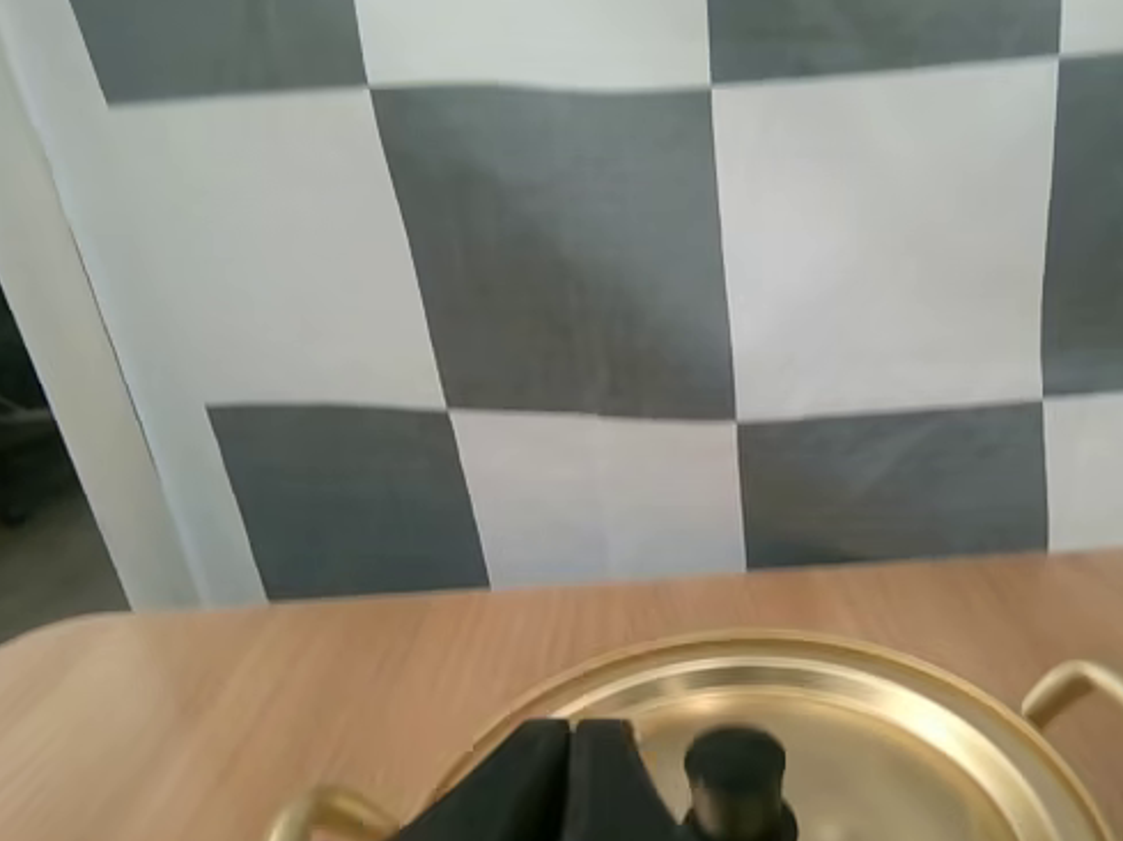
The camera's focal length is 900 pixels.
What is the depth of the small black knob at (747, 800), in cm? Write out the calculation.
Actual size ≈ 2.0 cm
Opposite edges: (692, 800), (781, 800)
Size in the image = 781 − 692 = 89 px
Depth = focal length × actual size ÷ size in the image = 900 × 2.0 ÷ 89 = 20.2 cm
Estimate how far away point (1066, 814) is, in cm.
21.2
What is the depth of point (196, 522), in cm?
55.5
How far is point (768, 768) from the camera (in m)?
0.198
